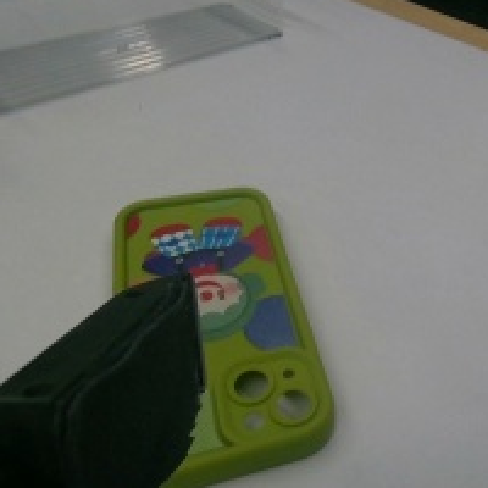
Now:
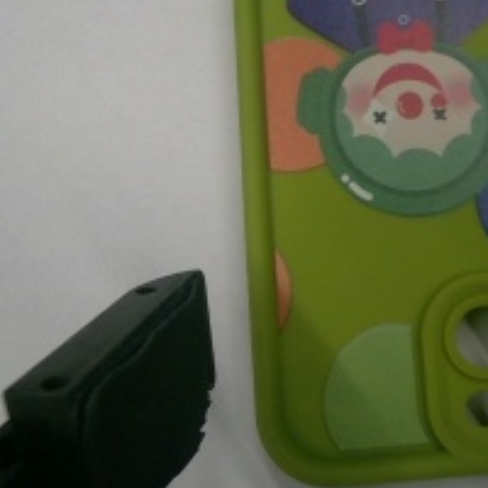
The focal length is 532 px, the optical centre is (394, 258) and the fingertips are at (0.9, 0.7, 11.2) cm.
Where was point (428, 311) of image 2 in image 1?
[216, 378]
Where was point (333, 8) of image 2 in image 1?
[166, 265]
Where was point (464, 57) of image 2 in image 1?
[234, 274]
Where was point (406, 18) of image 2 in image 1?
[203, 264]
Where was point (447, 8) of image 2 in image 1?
[224, 258]
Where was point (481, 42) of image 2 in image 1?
[242, 268]
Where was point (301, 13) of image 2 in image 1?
[149, 269]
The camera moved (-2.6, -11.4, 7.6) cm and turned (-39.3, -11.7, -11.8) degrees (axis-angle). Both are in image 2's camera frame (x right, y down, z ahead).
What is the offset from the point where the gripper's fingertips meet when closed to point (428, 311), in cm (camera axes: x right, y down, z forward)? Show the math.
In image 1: (216, 378)
Lens distortion: small
With the camera's turn undone = (216, 378) rotated by (39.3, 11.7, 11.8) degrees = (340, -36)
Disparity in y = -36 - 311 = -347 px
Pixels from centre = -36 - 258 = -294 px
Depth = (focal length * move down - pixels from centre * move ahead) / disparity = (532 * (-11.4) - (-294) * 7.6) / (-347) = (-6064.8 - (-2234.4)) / (-347) = -3830.4 / (-347) = 11.0 cm
Right of the camera = (x - centre x) * depth / focal length = (428 - 394) * 11.0 / 532 = 0.7 cm
Down from the camera = (y - centre y) * depth / focal length = (311 - 258) * 11.0 / 532 = 1.1 cm
From the fingertips = (right, down, depth) - fingertips = (0.7, 1.1, 11.0) - (0.9, 0.7, 11.2) = (-0.2, 0.4, -0.2) cm
If I closed now, would that point be between the fingertips? yes
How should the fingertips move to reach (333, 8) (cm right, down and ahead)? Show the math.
In image 1: (166, 265)
Lens distortion: small
With the camera's turn undone = (166, 265) rotated by (39.3, 11.7, 11.8) degrees = (290, -201)
Disparity in y = -201 - 8 = -209 px
Pixels from centre = -201 - 258 = -459 px
Depth = (focal length * move down - pixels from centre * move ahead) / disparity = (532 * (-11.4) - (-459) * 7.6) / (-209) = (-6064.8 - (-3488.4)) / (-209) = -2576.4 / (-209) = 12.3 cm
Right of the camera = (x - centre x) * depth / focal length = (333 - 394) * 12.3 / 532 = -1.4 cm
Down from the camera = (y - centre y) * depth / focal length = (8 - 258) * 12.3 / 532 = -5.8 cm
From the fingertips = (right, down, depth) - fingertips = (-1.4, -5.8, 12.3) - (0.9, 0.7, 11.2) = (-2.3, -6.5, 1.1) cm
If I closed now, would that point be between the fingertips? no
